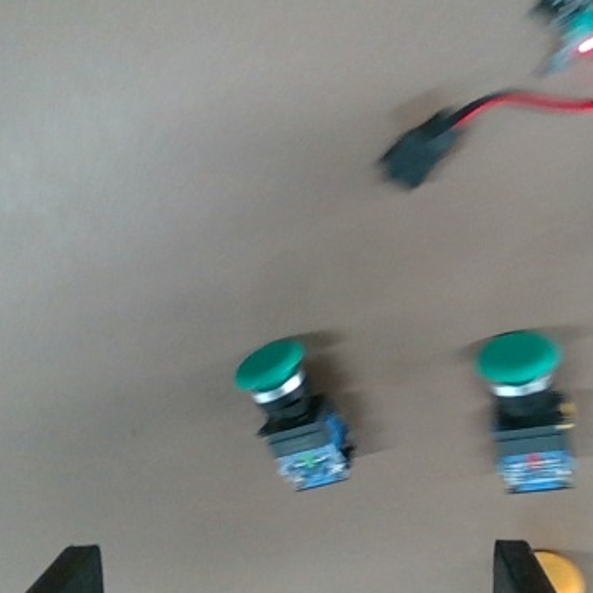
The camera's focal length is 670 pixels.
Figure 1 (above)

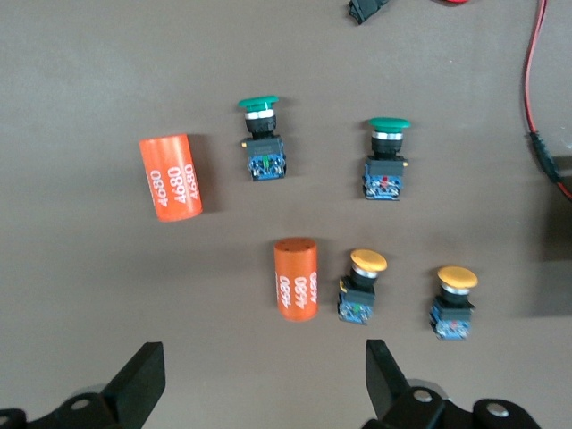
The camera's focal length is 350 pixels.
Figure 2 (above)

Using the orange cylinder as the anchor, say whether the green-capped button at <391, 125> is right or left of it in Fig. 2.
right
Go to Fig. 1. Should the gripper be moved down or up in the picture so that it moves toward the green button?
up
